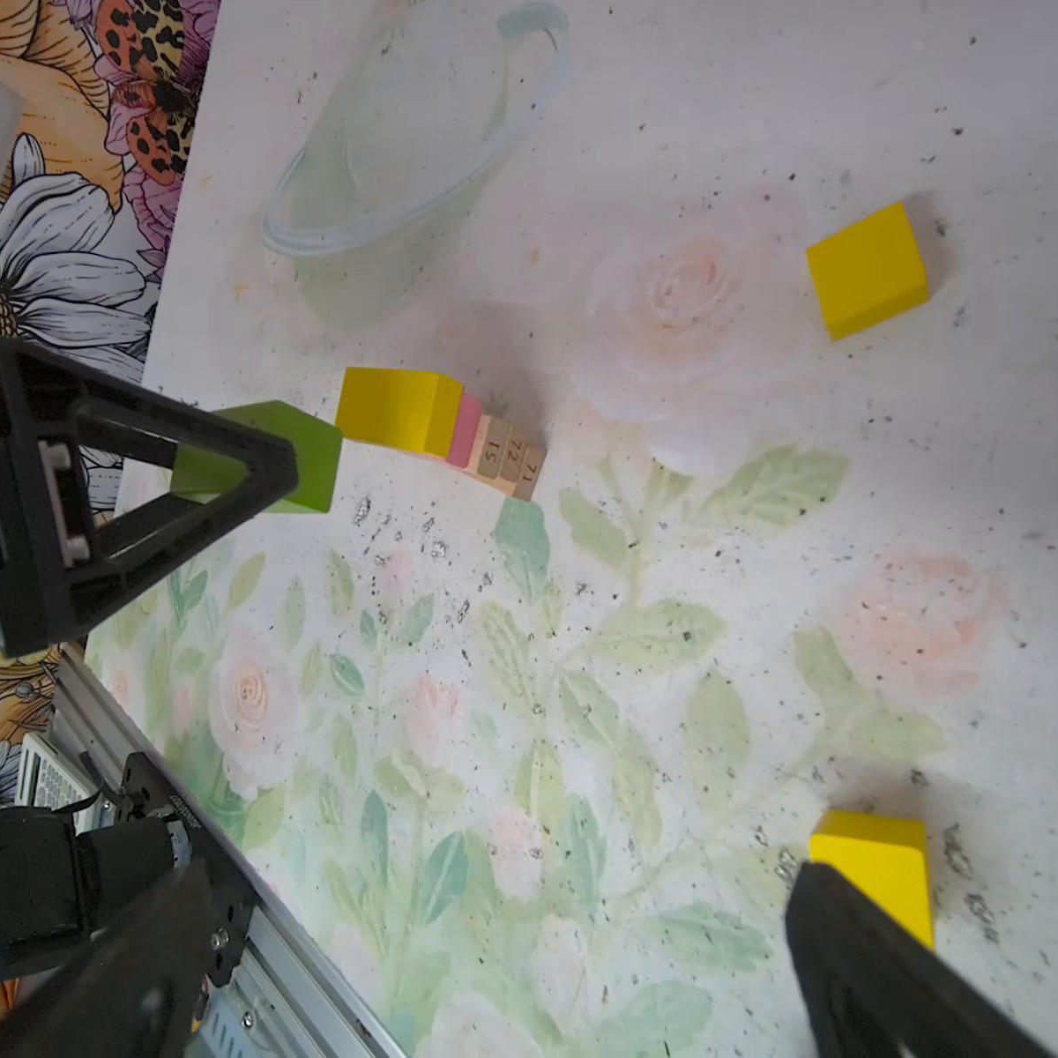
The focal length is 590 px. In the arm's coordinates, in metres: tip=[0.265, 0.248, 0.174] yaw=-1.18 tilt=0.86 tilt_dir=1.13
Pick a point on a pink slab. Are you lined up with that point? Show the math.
Pink slab: pixel (465, 432)
Where the gripper would land if lowered vertically: (760, 748)
Offset right in the image ≈ -0.099 m
Offset up in the image ≈ 0.121 m
Image right, in the arm's axes = (cos(yaw), sin(yaw)) = (cos(-1.18), sin(-1.18)) = (0.381, -0.925)
Image up, in the arm's axes = (-sin(yaw), cos(yaw)) = (0.925, 0.381)
Move = offset right * image right + offset up * image up = -0.099 * (0.381, -0.925) + 0.121 * (0.925, 0.381) = (0.074, 0.138) m
Goal = tip + move = (0.265, 0.248) + (0.074, 0.138) = (0.339, 0.386) m
Distance to move = sqrt(0.074^2 + 0.138^2) = 0.157 m
Lined up (within 0.02 m)? 0.157 >= 0.02, so no
